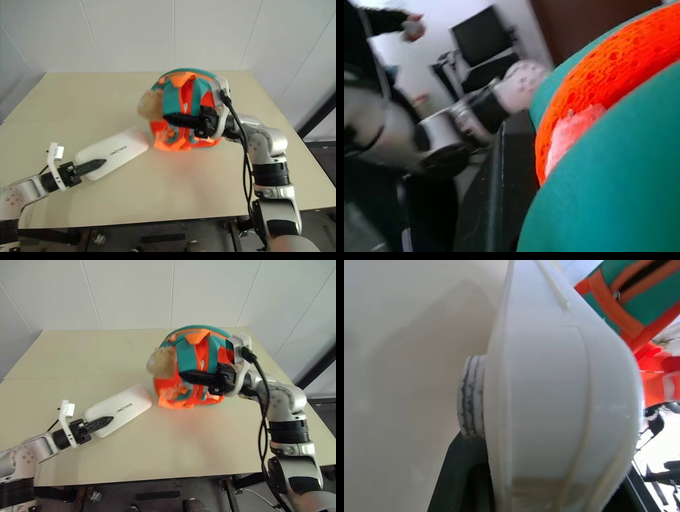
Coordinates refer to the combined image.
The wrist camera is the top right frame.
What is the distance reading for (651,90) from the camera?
65mm

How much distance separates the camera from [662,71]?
0.219ft

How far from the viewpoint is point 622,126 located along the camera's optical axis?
6.4cm

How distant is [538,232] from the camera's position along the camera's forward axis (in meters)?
0.06

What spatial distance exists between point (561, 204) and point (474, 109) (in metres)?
0.41

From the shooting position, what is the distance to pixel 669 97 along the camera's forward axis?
6.2 centimetres

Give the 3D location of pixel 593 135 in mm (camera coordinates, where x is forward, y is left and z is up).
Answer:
(66, -15, -2)

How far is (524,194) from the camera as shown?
0.07 metres

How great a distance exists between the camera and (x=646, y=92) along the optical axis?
6.6 cm

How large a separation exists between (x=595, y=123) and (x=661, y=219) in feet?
0.07

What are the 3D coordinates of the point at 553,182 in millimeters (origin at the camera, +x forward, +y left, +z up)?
(64, -7, -10)

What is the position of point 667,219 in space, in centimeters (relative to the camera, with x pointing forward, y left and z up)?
(5.8, -2.5, -1.5)

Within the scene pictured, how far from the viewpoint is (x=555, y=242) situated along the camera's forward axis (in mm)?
61

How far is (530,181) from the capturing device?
74mm
